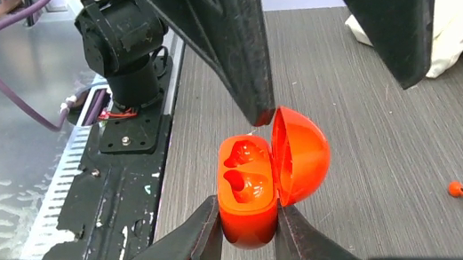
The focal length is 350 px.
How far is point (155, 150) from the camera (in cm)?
42.6
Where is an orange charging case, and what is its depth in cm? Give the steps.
Location: (259, 176)
Opposite edges: (221, 219), (310, 120)
Size in the image = sqrt((310 - 221)**2 + (219 - 120)**2) = 133 px
Actual size ~ 4.5 cm
Depth = focal length * actual size / size in the image = 350 * 4.5 / 133 = 11.8 cm
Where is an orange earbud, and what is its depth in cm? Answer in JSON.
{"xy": [457, 190], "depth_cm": 36.0}
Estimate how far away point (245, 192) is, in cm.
12.4
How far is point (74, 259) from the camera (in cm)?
33.7
